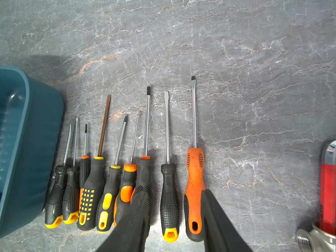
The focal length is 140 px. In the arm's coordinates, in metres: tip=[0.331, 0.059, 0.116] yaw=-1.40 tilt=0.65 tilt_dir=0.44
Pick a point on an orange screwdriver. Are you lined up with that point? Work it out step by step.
Orange screwdriver: at (194, 174)
Where the gripper would land, going straight down: (187, 176)
Offset right in the picture ≈ 0.010 m
Offset up in the picture ≈ 0.003 m
Picture right, in the arm's axes = (cos(yaw), sin(yaw)) = (cos(-1.40), sin(-1.40)) = (0.170, -0.985)
Picture up, in the arm's axes = (-sin(yaw), cos(yaw)) = (0.985, 0.170)
Move = offset right · picture right + offset up · picture up = 0.010 · (0.170, -0.985) + 0.003 · (0.985, 0.170) = (0.005, -0.009) m
Goal = tip + move = (0.331, 0.059) + (0.005, -0.009) = (0.336, 0.050) m
Length of the move = √(0.005² + (-0.009)²) = 0.010 m
Lined up (within 0.02 m)? 0.010 < 0.02, so yes
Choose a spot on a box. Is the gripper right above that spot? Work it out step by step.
Box: at (18, 142)
Where the gripper would land, going straight down: (187, 176)
Offset right in the picture ≈ -0.222 m
Offset up in the picture ≈ 0.039 m
Picture right, in the arm's axes = (cos(yaw), sin(yaw)) = (cos(-1.40), sin(-1.40)) = (0.170, -0.985)
Picture up, in the arm's axes = (-sin(yaw), cos(yaw)) = (0.985, 0.170)
Move = offset right · picture right + offset up · picture up = -0.222 · (0.170, -0.985) + 0.039 · (0.985, 0.170) = (0.001, 0.225) m
Goal = tip + move = (0.331, 0.059) + (0.001, 0.225) = (0.332, 0.284) m
Length of the move = √(0.001² + 0.225²) = 0.225 m
Lined up (within 0.02 m)? 0.225 ≥ 0.02, so no
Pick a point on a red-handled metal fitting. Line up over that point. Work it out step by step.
Red-handled metal fitting: at (327, 189)
Where the gripper would land, going straight down: (187, 176)
Offset right in the picture ≈ 0.154 m
Offset up in the picture ≈ -0.008 m
Picture right, in the arm's axes = (cos(yaw), sin(yaw)) = (cos(-1.40), sin(-1.40)) = (0.170, -0.985)
Picture up, in the arm's axes = (-sin(yaw), cos(yaw)) = (0.985, 0.170)
Move = offset right · picture right + offset up · picture up = 0.154 · (0.170, -0.985) + (-0.008) · (0.985, 0.170) = (0.018, -0.153) m
Goal = tip + move = (0.331, 0.059) + (0.018, -0.153) = (0.349, -0.094) m
Length of the move = √(0.018² + (-0.153)²) = 0.154 m
Already lined up (within 0.02 m)? 0.154 ≥ 0.02, so no
